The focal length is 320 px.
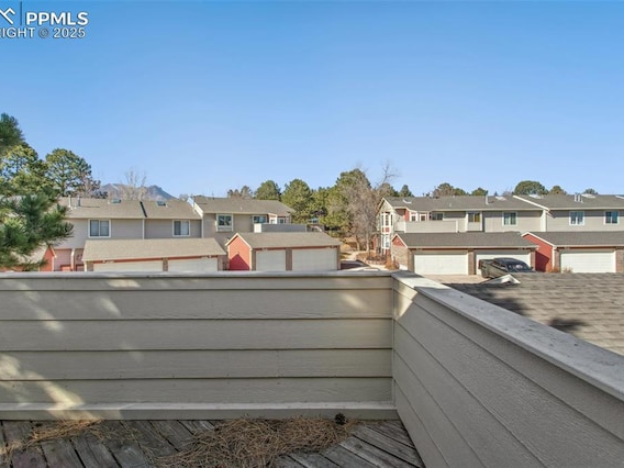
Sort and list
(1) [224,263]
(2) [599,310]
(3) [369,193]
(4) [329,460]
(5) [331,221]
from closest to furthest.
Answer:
(4) [329,460] < (2) [599,310] < (1) [224,263] < (3) [369,193] < (5) [331,221]

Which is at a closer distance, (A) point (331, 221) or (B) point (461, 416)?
(B) point (461, 416)

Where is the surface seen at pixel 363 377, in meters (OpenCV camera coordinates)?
(0.31, 0.89, 1.99)

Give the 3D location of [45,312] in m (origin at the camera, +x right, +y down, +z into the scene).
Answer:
(-1.61, 0.47, 1.88)

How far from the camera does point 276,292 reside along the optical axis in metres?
1.95

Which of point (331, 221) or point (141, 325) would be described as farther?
point (331, 221)

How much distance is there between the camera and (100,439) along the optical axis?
1.74m

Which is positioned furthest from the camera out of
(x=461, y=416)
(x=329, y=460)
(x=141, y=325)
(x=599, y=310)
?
(x=599, y=310)

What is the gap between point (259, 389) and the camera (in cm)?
198

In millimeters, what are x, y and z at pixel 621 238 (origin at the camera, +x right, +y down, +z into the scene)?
(17733, 288, 19004)

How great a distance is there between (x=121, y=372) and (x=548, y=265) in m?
23.1

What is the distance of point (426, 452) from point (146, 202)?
21.4m

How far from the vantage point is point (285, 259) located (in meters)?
19.1

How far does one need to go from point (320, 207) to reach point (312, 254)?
50.5 feet

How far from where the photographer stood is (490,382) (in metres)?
0.99

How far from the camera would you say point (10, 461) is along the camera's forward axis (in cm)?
157

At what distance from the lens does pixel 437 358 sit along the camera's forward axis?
1.38 metres

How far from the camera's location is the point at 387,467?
1571mm

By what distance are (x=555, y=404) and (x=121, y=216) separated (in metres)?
19.9

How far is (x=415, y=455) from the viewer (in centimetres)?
165

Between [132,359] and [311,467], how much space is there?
3.98 feet

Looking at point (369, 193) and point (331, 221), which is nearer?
point (369, 193)

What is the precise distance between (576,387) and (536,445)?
0.24 m
